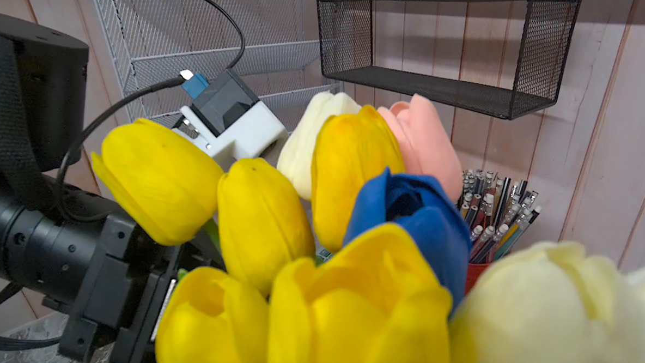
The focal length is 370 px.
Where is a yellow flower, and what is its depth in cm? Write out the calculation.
Location: (160, 177)
Endpoints: (126, 211), (190, 143)
Size in the image = √((190 − 126)² + (211 − 143)²) = 93 px
Actual size ≈ 3.2 cm
Depth = focal length × actual size ÷ size in the image = 370 × 3.2 ÷ 93 = 12.7 cm
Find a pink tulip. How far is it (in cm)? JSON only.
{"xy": [429, 156], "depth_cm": 13.0}
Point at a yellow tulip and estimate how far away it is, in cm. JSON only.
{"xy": [211, 343], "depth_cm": 8.0}
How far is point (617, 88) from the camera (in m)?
0.429
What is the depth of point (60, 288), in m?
0.181
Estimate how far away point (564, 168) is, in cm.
50.2
